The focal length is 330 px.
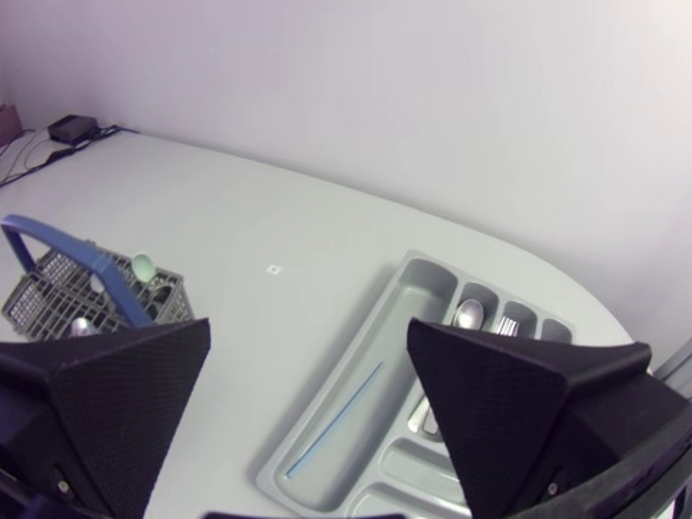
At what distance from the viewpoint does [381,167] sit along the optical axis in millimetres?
619

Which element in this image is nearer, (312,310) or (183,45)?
(312,310)

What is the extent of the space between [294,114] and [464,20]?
37.5cm

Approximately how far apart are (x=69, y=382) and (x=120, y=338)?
24 mm

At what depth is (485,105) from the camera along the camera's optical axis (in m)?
0.466

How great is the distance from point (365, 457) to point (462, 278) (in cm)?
25.8

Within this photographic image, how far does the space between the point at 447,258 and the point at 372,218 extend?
0.154 meters

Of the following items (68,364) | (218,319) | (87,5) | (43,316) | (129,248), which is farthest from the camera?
(87,5)

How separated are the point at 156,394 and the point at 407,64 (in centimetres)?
55.8

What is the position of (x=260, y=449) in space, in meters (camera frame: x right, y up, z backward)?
(-0.086, -0.205, -0.300)

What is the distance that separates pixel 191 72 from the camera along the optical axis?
0.607m

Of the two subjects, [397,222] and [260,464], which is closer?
[260,464]

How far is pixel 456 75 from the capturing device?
45.1 cm

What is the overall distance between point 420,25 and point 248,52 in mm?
341

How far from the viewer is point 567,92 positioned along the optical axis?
38.7cm

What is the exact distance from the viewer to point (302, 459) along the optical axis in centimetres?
29.6

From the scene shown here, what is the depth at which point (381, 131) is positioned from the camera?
568 millimetres

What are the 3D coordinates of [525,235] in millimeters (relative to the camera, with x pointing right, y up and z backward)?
(361, 43, -586)

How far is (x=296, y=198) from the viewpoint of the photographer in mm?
614

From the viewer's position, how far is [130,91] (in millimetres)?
702

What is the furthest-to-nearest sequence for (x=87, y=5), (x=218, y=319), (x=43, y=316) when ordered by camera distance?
(x=87, y=5) → (x=218, y=319) → (x=43, y=316)

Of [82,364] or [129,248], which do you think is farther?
[129,248]

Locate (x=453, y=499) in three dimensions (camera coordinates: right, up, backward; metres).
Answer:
(0.119, -0.251, -0.262)
